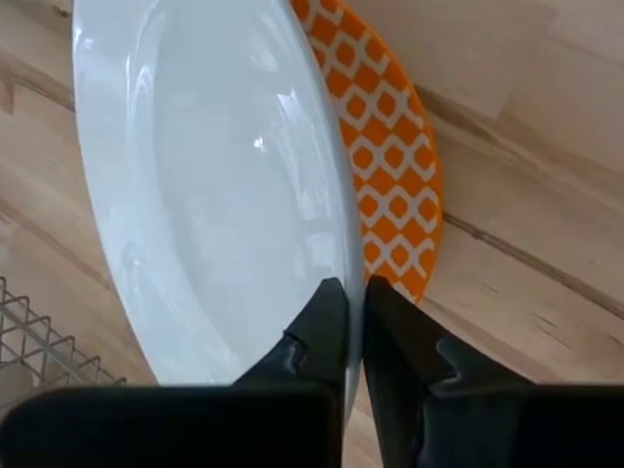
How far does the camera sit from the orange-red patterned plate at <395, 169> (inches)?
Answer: 7.7 in
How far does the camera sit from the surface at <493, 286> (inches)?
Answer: 8.0 in
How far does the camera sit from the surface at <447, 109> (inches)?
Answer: 7.6 in
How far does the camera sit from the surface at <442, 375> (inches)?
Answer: 2.4 in
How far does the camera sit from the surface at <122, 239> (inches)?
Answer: 8.9 in
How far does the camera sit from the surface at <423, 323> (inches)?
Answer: 3.1 in
